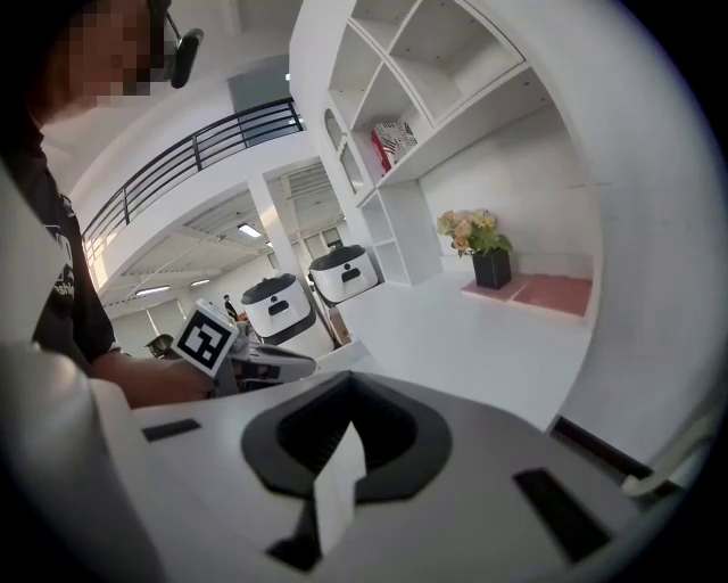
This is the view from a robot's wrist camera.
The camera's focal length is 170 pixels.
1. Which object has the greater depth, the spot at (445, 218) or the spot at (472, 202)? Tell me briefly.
Farther: the spot at (472, 202)
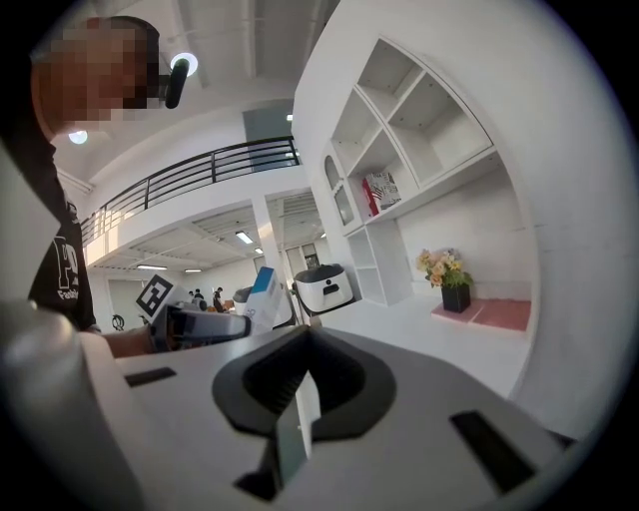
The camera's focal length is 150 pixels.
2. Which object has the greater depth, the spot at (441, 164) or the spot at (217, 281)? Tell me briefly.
Farther: the spot at (217, 281)
